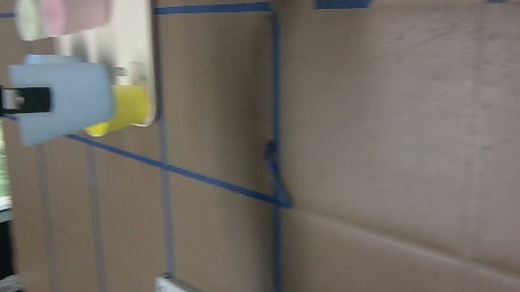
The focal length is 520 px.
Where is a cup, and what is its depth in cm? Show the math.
Pixel: (71, 10)
Edge pixels: (40, 11), (109, 11)
Size in the image = 109 - 40 = 69 px
Real size ≈ 10.8 cm
Distance from the camera = focal length * real size / size in the image = 520 * 10.8 / 69 = 81.4 cm
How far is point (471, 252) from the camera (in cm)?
47.7
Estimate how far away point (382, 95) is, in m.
0.513
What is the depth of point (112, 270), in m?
1.015
